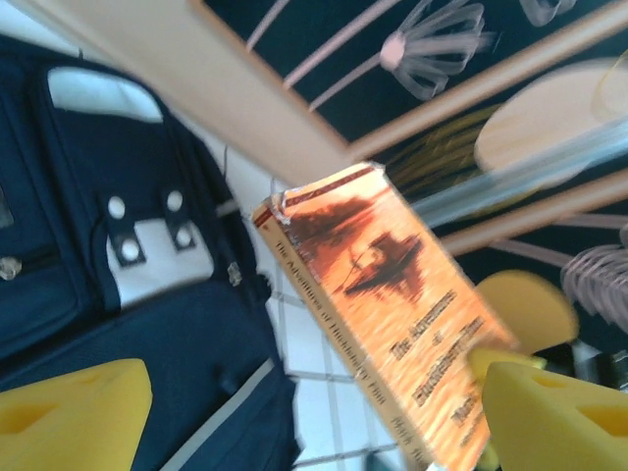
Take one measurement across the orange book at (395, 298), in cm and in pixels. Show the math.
Real size ~ 17.4 cm
Endpoints: (319, 182), (487, 439)
Size in the image = sqrt((487 - 319)**2 + (439 - 182)**2) = 307 px
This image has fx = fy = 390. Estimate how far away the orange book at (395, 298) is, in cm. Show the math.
Distance = focal length * real size / size in the image = 390 * 17.4 / 307 = 22.1 cm
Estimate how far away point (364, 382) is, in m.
0.203
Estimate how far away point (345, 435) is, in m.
0.537
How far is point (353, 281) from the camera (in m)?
0.215
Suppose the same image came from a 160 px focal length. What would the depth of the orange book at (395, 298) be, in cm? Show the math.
Distance = focal length * real size / size in the image = 160 * 17.4 / 307 = 9.1 cm
